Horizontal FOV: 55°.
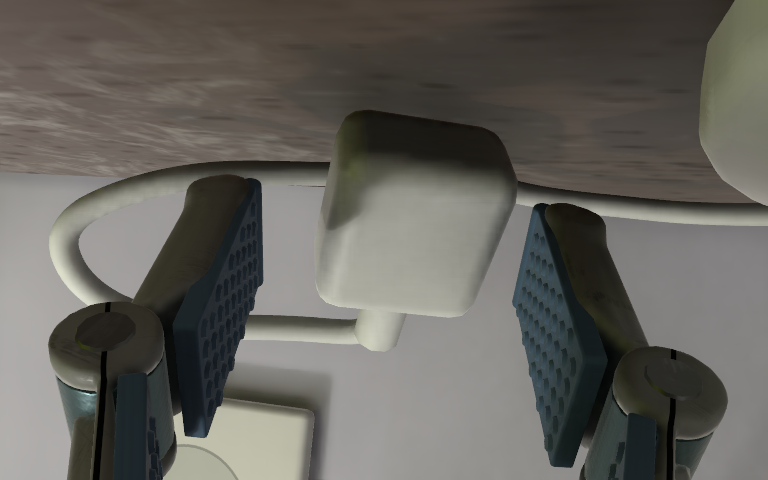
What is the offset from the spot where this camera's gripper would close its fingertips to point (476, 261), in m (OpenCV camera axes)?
(0.018, -0.003, 0.012)

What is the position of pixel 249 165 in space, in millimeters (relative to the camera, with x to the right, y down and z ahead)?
(-31, -17, 170)

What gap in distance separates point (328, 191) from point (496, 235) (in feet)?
0.115

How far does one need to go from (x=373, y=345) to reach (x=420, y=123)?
54 millimetres

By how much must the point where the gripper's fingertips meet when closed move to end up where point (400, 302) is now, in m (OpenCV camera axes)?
(0.002, 0.006, 0.017)

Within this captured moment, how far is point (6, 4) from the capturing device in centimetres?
11.7

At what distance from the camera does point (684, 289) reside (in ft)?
0.750

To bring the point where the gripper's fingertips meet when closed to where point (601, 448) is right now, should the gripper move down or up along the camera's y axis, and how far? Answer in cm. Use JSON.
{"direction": "down", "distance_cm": 2.3}

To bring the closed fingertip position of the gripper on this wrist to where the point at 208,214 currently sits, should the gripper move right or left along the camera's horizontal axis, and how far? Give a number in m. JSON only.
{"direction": "left", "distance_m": 0.032}

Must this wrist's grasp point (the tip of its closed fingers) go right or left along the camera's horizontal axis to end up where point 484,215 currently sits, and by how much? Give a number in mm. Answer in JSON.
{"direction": "right", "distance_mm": 18}

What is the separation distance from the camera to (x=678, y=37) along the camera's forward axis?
10.5cm

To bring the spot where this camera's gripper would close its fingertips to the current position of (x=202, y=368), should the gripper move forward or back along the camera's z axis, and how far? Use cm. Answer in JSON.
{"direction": "back", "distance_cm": 2.7}

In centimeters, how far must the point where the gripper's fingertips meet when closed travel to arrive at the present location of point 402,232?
1.0

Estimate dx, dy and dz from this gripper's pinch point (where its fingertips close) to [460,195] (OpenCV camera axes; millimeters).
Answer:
(13, -16, 1)

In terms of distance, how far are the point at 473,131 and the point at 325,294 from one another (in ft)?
0.149

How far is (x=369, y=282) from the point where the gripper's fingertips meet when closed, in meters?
0.014

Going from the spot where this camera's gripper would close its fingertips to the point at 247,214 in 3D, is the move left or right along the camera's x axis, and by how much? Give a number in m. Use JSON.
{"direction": "left", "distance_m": 0.026}

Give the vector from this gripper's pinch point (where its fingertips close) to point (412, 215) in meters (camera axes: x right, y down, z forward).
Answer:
(0.004, -0.012, 0.003)

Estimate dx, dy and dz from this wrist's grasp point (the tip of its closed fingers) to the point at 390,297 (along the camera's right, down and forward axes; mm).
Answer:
(0, 5, 16)

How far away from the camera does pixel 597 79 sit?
125 mm
